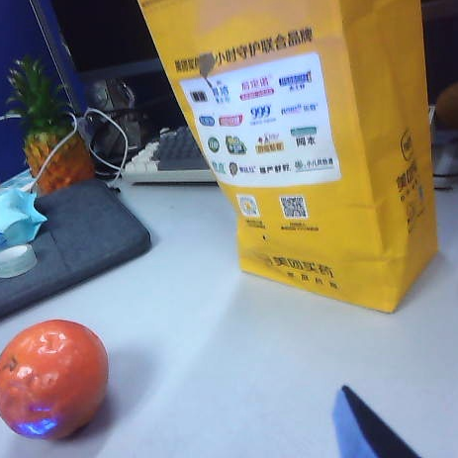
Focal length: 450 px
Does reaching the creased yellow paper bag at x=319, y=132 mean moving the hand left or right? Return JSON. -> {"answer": "right"}
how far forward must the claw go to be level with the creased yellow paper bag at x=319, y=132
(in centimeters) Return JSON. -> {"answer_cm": 22.0}
